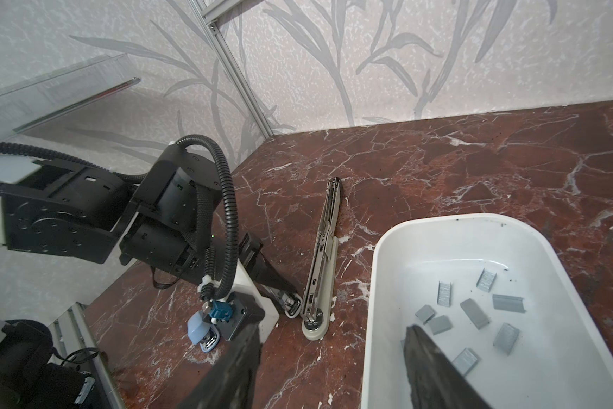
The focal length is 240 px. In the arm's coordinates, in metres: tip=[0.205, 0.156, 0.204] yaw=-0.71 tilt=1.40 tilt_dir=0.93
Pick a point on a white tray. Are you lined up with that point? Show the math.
White tray: at (559, 370)
Going straight down, the gripper lands: below the picture
Error right in the picture ≈ 0.133 m
Error up in the picture ≈ 0.030 m
Picture right, in the arm's axes = (cos(yaw), sin(yaw)) = (cos(-0.71), sin(-0.71)) = (0.758, -0.652)
Picture up, in the arm's axes = (-sin(yaw), cos(yaw)) = (0.652, 0.758)
Move = error right × picture right + error up × picture up = 0.133 × (0.758, -0.652) + 0.030 × (0.652, 0.758) = (0.120, -0.064) m
New position = tip + move = (0.205, 0.156) + (0.120, -0.064) = (0.325, 0.092) m
Distance to move = √(0.120² + (-0.064)²) = 0.136 m
Lined up (within 0.02 m)? 0.136 ≥ 0.02, so no
